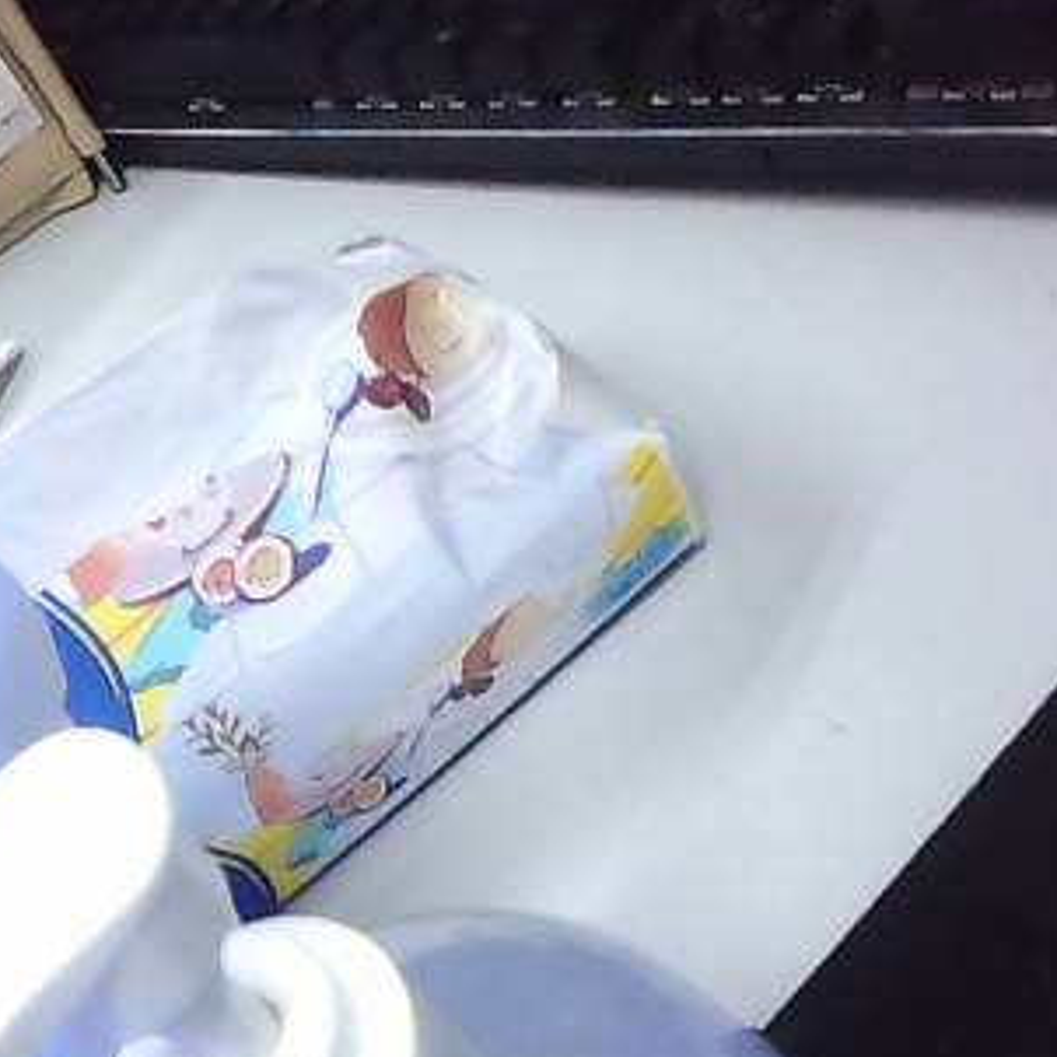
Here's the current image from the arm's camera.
If the image is cropped to the columns between its left edge and the white switch's center, is the tissue dispenser's center inside the crop? Format: JSON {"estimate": "no"}
From the camera's spot, on which side of the white switch should I tell someone to look for the tissue dispenser, left or right? Format: JSON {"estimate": "right"}
